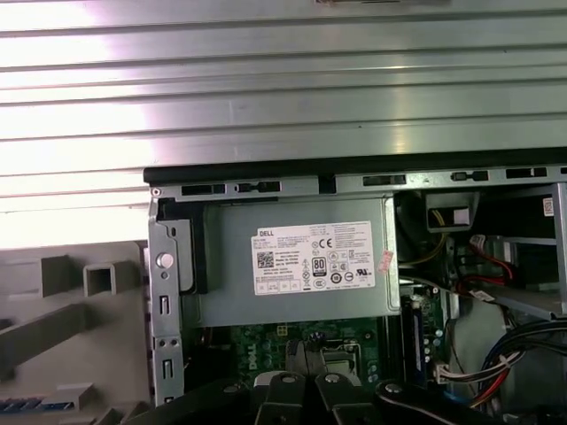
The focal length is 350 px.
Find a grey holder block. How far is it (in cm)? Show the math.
Position in the image: (117, 276)
Endpoints: (83, 281), (138, 276)
Apparent size = sqrt((138 - 83)^2 + (281 - 276)^2) = 55 px
Real size: about 5.4 cm
Distance from the camera = focal length * real size / apparent size = 350 * 5.4 / 55 = 34.4 cm
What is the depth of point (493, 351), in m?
0.326
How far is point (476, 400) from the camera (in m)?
0.321
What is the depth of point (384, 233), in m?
0.226
